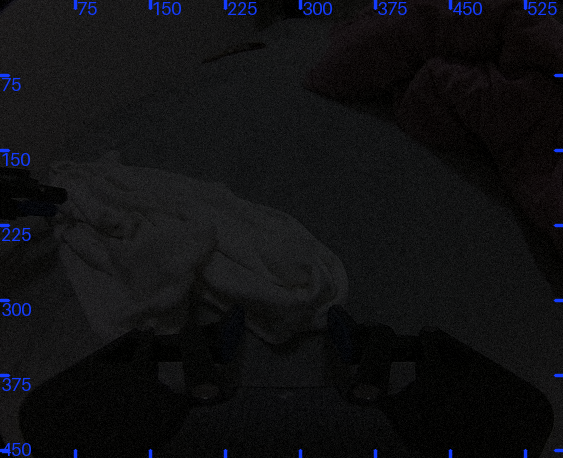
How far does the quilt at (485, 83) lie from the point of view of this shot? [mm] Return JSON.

{"answer_mm": 186}

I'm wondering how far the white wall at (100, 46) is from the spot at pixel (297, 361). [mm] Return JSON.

{"answer_mm": 1526}

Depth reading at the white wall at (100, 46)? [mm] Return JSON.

{"answer_mm": 887}

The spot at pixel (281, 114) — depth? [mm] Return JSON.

{"answer_mm": 384}

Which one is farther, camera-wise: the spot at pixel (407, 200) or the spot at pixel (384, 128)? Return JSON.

{"answer": "spot at pixel (384, 128)"}

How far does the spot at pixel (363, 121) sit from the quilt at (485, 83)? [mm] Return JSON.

{"answer_mm": 184}

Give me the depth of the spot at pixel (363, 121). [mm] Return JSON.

{"answer_mm": 347}

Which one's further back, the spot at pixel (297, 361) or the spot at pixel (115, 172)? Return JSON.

{"answer": "spot at pixel (115, 172)"}

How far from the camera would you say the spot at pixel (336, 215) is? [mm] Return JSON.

{"answer_mm": 236}

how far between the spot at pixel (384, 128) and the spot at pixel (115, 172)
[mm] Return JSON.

{"answer_mm": 344}

